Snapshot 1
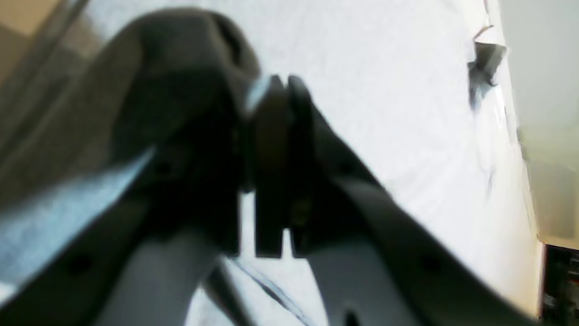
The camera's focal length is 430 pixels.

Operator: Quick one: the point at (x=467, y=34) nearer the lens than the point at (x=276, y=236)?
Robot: No
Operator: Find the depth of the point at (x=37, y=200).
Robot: 0.116 meters
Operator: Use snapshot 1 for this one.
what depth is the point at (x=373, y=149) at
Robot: 0.295 meters
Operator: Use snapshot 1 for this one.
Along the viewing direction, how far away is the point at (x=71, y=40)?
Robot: 0.119 meters
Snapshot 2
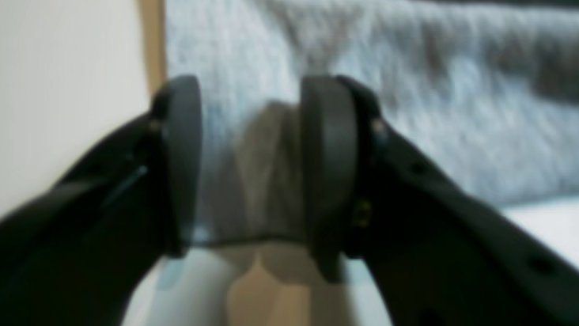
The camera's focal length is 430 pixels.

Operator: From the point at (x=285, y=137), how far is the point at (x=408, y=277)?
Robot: 0.043 meters
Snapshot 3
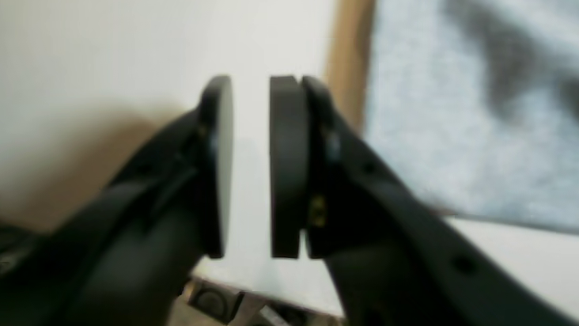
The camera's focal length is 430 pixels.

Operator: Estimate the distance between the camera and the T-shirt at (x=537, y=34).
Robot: 0.140 meters
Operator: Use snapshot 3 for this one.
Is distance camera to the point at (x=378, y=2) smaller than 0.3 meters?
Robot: Yes
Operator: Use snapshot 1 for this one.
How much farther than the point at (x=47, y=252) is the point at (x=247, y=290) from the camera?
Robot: 0.080 meters
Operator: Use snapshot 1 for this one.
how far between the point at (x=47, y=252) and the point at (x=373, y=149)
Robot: 0.218 meters
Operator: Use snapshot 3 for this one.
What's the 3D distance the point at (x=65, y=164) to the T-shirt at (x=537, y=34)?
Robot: 0.187 meters
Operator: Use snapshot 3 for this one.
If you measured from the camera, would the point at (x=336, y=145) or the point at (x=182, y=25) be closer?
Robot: The point at (x=336, y=145)
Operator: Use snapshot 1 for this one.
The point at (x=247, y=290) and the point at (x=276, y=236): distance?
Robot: 0.107 meters
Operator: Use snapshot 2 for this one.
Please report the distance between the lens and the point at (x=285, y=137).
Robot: 0.108 meters
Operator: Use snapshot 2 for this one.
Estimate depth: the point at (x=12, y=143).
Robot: 0.117 meters
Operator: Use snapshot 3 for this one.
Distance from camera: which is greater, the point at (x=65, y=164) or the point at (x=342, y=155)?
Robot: The point at (x=65, y=164)
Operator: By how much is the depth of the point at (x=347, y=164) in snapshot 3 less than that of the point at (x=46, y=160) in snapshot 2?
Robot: 0.027 meters
